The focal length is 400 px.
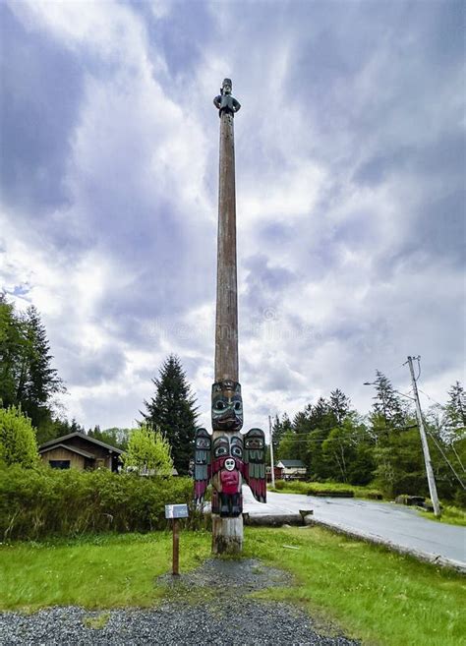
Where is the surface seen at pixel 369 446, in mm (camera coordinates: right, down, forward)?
(14482, 13175, 42656)

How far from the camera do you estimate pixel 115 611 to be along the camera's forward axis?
15.4ft

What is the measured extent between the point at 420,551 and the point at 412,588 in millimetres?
2779

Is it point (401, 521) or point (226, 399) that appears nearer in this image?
point (226, 399)

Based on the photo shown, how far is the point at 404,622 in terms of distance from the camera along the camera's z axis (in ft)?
14.9

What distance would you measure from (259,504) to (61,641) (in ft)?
48.5

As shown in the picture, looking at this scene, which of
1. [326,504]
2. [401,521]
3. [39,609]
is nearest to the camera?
[39,609]

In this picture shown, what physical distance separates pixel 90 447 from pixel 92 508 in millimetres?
17273

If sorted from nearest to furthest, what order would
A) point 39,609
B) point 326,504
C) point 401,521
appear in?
point 39,609 → point 401,521 → point 326,504

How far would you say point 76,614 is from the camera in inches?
180

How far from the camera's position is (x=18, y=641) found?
391 centimetres

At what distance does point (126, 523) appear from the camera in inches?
379

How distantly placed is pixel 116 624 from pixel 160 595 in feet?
3.39

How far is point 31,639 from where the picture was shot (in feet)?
13.0

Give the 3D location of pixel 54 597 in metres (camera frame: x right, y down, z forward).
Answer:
(-2.25, 3.45, 5.05)

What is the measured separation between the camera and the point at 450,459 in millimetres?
28078

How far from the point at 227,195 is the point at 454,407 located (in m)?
34.3

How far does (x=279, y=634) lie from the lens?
4.13 metres

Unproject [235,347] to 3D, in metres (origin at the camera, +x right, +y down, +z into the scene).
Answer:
(0.05, 0.54, 8.85)

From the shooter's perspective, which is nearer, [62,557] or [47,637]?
[47,637]

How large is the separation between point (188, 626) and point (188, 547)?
4.04 m

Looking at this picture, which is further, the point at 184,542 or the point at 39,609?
the point at 184,542

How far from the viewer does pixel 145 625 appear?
14.1 feet
